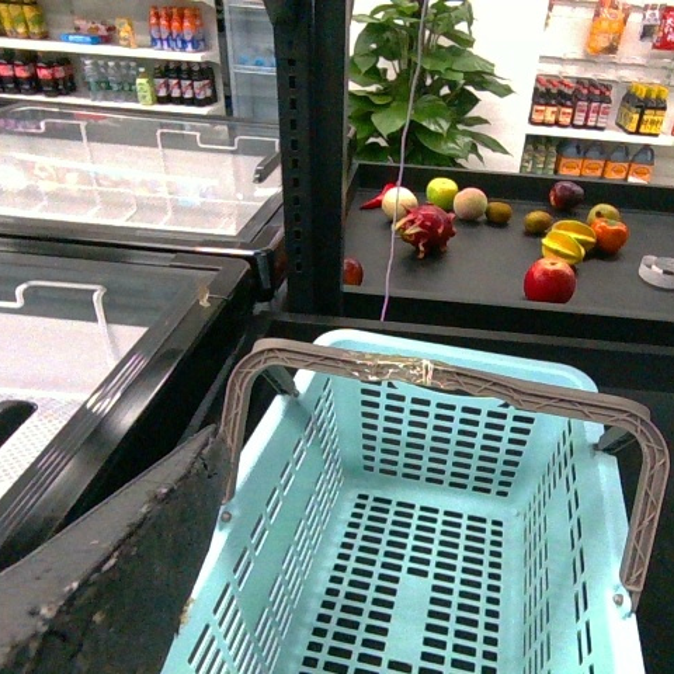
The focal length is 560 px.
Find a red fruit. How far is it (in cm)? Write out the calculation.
Pixel: (549, 281)
Edge pixels: (524, 280), (575, 280)
Size in the image = 575 − 524 = 51 px
Real size ≈ 9.3 cm
Distance = focal length × real size ÷ size in the image = 560 × 9.3 ÷ 51 = 102.1 cm
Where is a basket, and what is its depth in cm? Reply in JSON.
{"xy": [421, 520], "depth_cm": 64.5}
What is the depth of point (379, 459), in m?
0.665
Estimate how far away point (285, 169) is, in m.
0.739
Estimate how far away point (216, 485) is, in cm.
9.4
